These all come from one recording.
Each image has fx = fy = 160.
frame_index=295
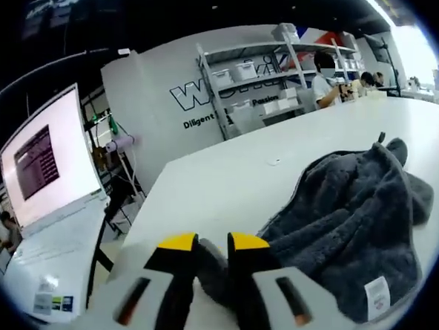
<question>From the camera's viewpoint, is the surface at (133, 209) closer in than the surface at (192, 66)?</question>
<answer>yes</answer>
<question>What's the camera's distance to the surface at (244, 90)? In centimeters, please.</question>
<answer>About 248 cm.</answer>
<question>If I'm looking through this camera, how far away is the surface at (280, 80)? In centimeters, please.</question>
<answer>253 cm.</answer>
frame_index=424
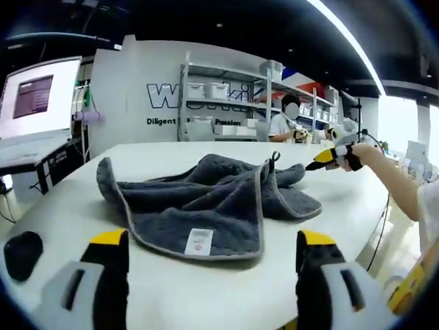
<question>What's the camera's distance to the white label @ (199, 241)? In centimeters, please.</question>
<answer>Roughly 19 cm from the viewpoint.</answer>
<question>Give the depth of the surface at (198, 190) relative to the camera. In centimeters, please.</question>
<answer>29 cm from the camera.</answer>
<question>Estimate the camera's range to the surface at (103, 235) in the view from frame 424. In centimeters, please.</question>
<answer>The camera is 8 cm from the surface at (103, 235) in the view from frame 424.</answer>
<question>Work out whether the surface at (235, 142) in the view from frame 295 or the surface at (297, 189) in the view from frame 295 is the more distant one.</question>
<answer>The surface at (235, 142) in the view from frame 295 is deeper.</answer>
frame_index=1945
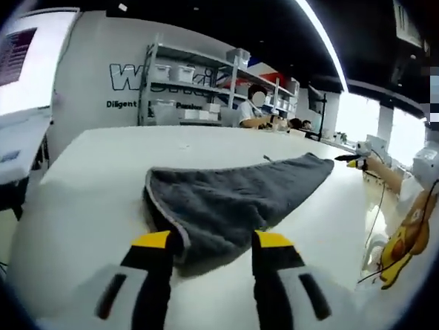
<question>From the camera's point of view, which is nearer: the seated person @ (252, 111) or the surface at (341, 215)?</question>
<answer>That's the surface at (341, 215).</answer>
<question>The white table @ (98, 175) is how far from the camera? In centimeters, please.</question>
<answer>Approximately 28 cm.</answer>
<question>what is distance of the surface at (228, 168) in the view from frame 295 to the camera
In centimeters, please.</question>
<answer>The depth is 60 cm.</answer>
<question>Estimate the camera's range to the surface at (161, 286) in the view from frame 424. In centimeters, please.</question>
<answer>Approximately 13 cm.</answer>
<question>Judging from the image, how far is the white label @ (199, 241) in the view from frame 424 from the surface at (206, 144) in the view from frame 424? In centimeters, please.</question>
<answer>About 97 cm apart.</answer>
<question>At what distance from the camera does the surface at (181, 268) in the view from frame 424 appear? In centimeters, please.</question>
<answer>Roughly 16 cm from the viewpoint.</answer>
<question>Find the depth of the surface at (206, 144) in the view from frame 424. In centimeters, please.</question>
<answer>112 cm.</answer>
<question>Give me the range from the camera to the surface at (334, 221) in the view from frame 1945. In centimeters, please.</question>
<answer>Maybe 22 cm.</answer>
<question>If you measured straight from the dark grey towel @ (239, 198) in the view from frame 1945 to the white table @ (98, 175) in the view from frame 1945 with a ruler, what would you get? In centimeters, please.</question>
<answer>About 31 cm apart.</answer>
